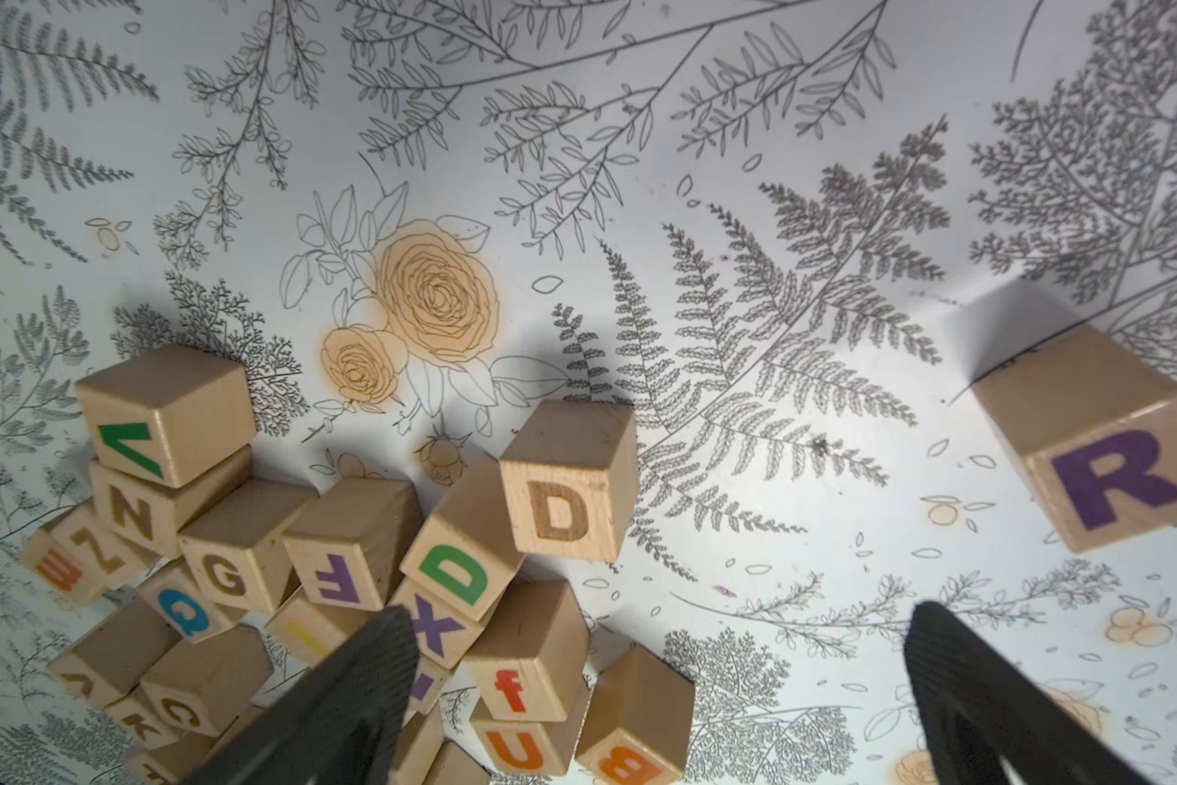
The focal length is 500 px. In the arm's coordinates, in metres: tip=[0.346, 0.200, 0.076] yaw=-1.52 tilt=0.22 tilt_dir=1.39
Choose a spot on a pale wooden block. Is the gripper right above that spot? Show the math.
Pale wooden block: pixel (570, 457)
Spot straight below the gripper: (702, 438)
Gap right in the picture ≈ -0.031 m
Gap up in the picture ≈ 0.008 m, after correcting for the viewing angle (in raw pixels, the point is below the landing spot)
Picture right, in the arm's axes = (cos(yaw), sin(yaw)) = (cos(-1.52), sin(-1.52)) = (0.051, -0.999)
Picture up, in the arm's axes = (-sin(yaw), cos(yaw)) = (0.999, 0.051)
Move = gap right × picture right + gap up × picture up = -0.031 × (0.051, -0.999) + 0.008 × (0.999, 0.051) = (0.006, 0.031) m
Target = tip + move = (0.346, 0.200) + (0.006, 0.031) = (0.352, 0.231) m
Length of the move = √(0.006² + 0.031²) = 0.032 m
Lined up (within 0.02 m)? 0.032 ≥ 0.02, so no
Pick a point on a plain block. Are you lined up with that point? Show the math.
Plain block: pixel (350, 535)
Spot straight below the gripper: (702, 438)
Gap right in the picture ≈ -0.106 m
Gap up in the picture ≈ -0.031 m
Picture right, in the arm's axes = (cos(yaw), sin(yaw)) = (cos(-1.52), sin(-1.52)) = (0.051, -0.999)
Picture up, in the arm's axes = (-sin(yaw), cos(yaw)) = (0.999, 0.051)
Move = gap right × picture right + gap up × picture up = -0.106 × (0.051, -0.999) + (-0.031) × (0.999, 0.051) = (-0.036, 0.104) m
Target = tip + move = (0.346, 0.200) + (-0.036, 0.104) = (0.310, 0.304) m
Length of the move = √((-0.036)² + 0.104²) = 0.110 m
Lined up (within 0.02 m)? 0.110 ≥ 0.02, so no
